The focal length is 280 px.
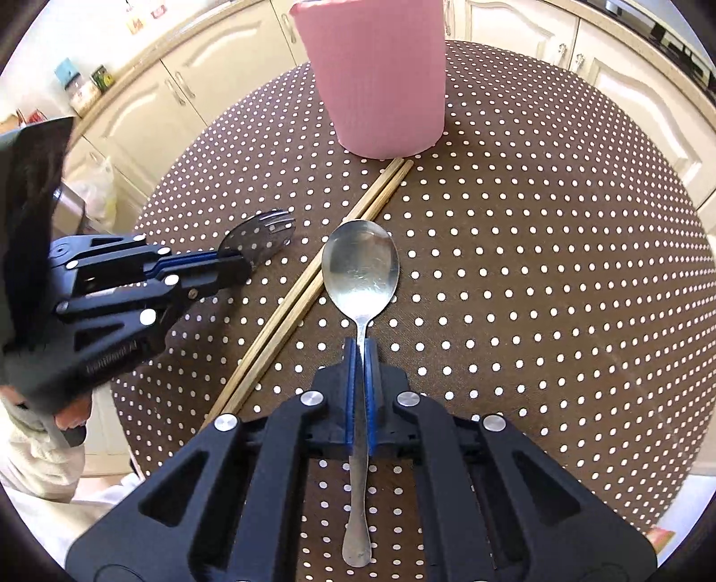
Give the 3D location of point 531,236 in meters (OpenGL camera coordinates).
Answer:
(0.115, 0.028, -0.159)

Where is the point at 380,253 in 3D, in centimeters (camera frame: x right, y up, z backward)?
(1.1, 1.4, -16.1)

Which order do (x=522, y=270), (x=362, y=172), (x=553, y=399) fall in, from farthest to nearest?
(x=362, y=172), (x=522, y=270), (x=553, y=399)

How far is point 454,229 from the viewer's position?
17.0cm

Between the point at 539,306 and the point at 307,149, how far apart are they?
22.1 cm

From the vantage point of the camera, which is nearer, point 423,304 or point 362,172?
point 423,304

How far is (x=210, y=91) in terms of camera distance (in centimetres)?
75.2

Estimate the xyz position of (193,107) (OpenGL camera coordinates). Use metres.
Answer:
(-0.655, 0.664, -0.763)

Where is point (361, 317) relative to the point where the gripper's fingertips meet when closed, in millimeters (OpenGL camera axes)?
(-1, 14, -23)

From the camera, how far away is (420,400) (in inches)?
3.36

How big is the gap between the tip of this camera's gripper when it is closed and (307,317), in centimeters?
5.1

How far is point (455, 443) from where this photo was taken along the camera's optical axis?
0.208ft

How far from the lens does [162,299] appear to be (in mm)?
115

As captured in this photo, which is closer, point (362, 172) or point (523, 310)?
point (523, 310)

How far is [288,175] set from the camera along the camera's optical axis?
0.213 m

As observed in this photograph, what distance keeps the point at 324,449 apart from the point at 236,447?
2.8 cm

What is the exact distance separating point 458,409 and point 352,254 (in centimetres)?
10.9

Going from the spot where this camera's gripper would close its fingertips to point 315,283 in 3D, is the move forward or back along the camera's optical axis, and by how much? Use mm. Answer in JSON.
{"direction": "forward", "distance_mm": 38}

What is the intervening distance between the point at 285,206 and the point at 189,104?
3.333 ft

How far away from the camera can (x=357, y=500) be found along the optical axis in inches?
4.63

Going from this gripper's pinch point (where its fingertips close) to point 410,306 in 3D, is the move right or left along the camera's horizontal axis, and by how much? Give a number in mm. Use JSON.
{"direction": "right", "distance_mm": 27}

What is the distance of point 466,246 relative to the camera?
165mm

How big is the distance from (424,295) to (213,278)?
0.422ft

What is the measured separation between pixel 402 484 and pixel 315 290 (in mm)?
128

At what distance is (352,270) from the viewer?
0.518ft

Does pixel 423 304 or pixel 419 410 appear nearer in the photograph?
pixel 419 410

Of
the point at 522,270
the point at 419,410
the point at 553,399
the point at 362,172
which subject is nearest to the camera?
the point at 419,410
